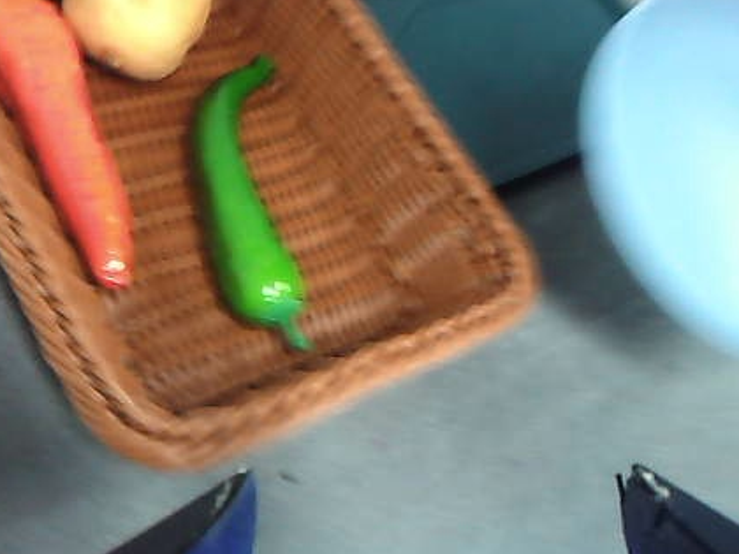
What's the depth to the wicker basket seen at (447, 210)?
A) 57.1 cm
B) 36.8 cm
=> B
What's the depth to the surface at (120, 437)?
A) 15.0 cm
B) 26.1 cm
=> B
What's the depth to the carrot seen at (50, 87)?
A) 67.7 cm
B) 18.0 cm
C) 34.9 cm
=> C
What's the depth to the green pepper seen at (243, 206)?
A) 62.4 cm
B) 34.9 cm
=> B
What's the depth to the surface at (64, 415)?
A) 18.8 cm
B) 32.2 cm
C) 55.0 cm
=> B
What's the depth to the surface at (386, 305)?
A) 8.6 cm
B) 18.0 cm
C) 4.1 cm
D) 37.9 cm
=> D
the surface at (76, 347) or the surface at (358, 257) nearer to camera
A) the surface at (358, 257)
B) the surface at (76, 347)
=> B
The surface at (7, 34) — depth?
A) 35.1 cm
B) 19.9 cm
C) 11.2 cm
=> A
